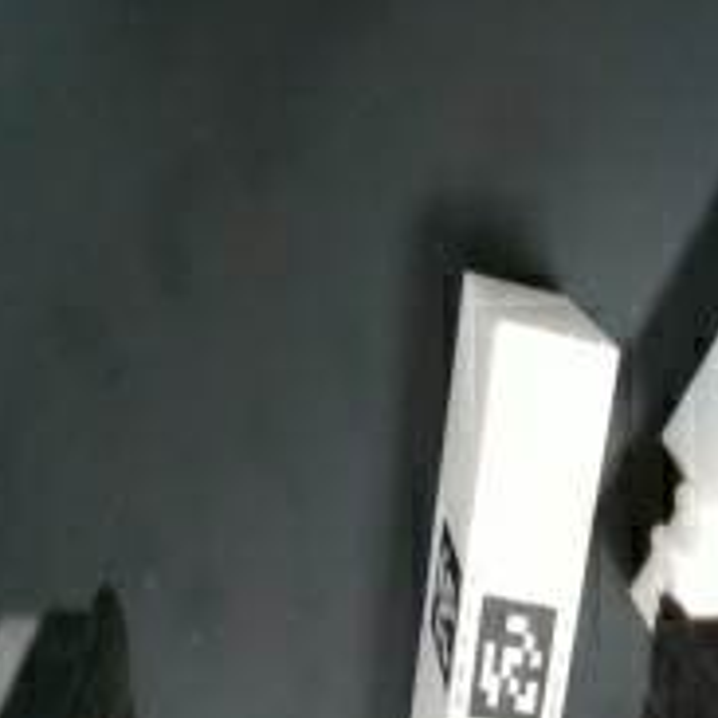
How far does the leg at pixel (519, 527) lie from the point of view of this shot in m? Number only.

0.154

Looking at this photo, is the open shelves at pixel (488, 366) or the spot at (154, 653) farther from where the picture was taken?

no open shelves in this image

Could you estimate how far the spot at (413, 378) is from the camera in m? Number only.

0.177

